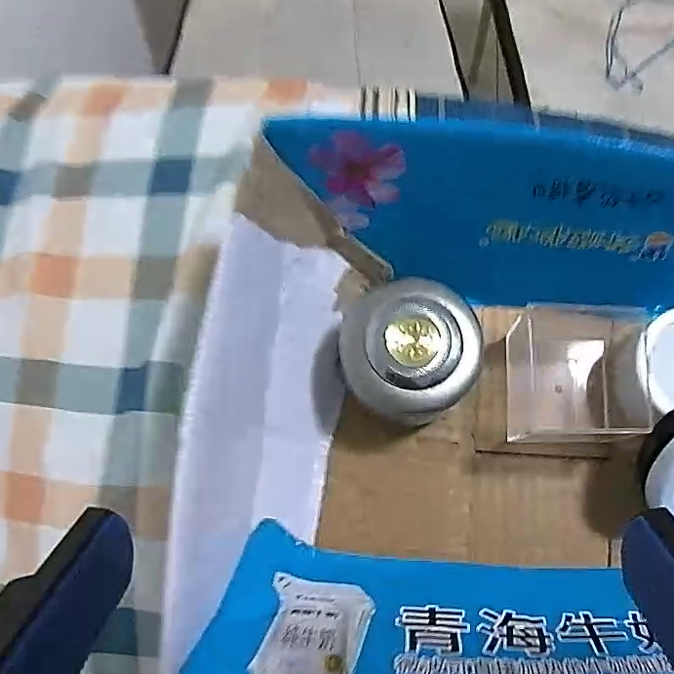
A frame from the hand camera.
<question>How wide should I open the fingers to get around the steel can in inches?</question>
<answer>2.7 inches</answer>
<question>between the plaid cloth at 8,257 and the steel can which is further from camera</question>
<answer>the plaid cloth</answer>
